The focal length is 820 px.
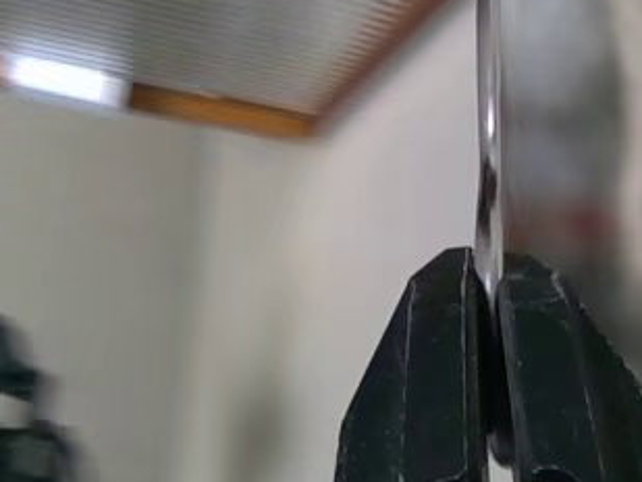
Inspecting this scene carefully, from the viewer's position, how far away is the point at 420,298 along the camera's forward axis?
3.65 inches

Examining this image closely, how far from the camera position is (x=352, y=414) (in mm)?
79

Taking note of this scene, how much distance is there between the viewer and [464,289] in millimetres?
93

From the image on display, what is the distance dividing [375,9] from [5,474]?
0.290m

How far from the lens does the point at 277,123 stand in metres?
0.502

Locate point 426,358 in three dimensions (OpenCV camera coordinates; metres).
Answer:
(0.011, 0.012, 0.083)

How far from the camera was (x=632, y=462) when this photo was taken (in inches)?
2.75

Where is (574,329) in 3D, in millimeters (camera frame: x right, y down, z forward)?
(26, 9, 83)

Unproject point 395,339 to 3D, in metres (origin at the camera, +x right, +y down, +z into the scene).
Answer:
(0.008, 0.010, 0.087)

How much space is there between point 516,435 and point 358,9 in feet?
1.087

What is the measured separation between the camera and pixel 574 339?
0.268 ft

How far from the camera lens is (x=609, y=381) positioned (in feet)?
0.256

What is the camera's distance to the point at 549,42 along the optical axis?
0.114 meters

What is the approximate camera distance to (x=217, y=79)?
47.8 centimetres
